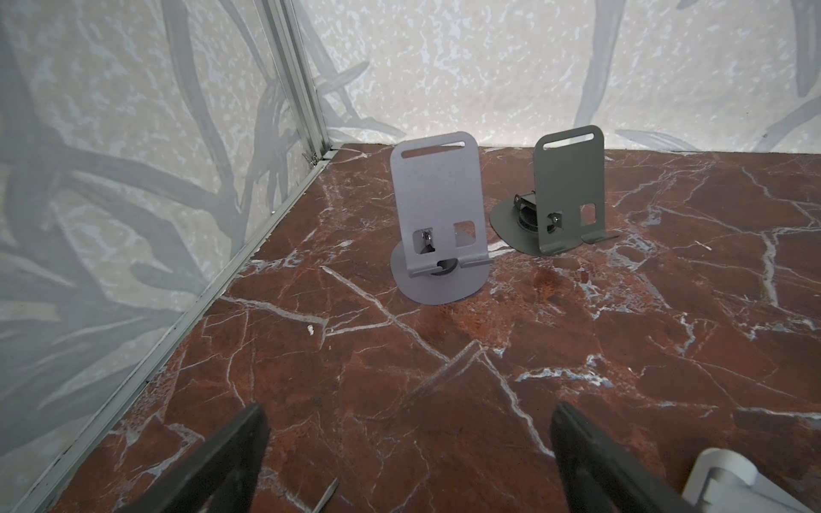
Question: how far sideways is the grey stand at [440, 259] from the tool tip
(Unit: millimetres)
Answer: right by 22 mm

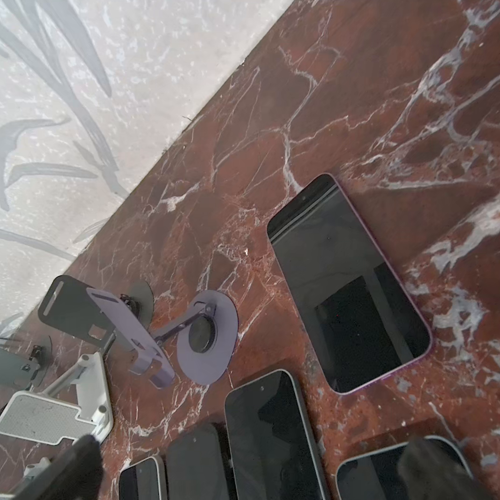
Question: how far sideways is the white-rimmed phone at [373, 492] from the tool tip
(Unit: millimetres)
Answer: right by 68 mm

